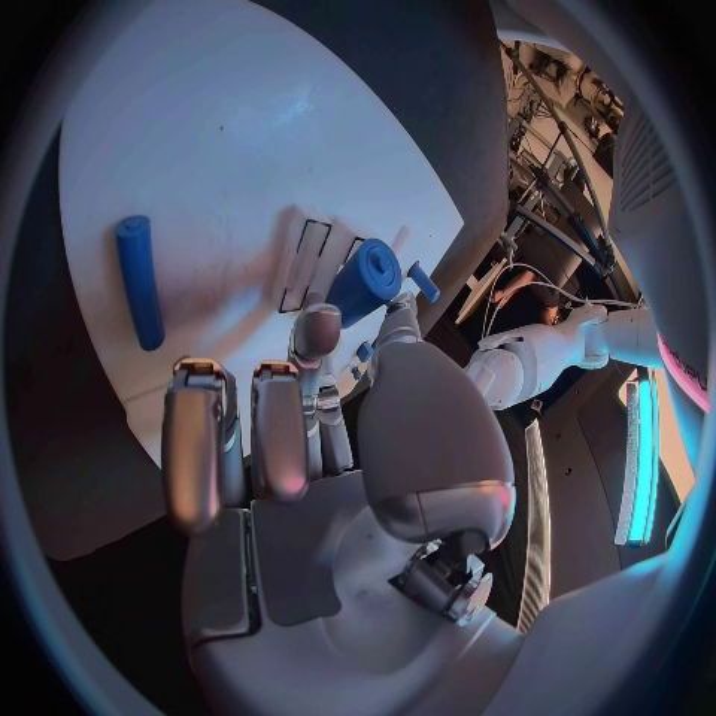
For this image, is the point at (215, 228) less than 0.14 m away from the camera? yep
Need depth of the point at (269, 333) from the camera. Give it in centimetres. roughly 15.2 cm
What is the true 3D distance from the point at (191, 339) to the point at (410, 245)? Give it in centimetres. roughly 21.7 cm
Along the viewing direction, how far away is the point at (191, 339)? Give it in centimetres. roughly 10.1 cm
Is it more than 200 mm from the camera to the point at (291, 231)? nope
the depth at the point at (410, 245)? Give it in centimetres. roughly 20.7 cm
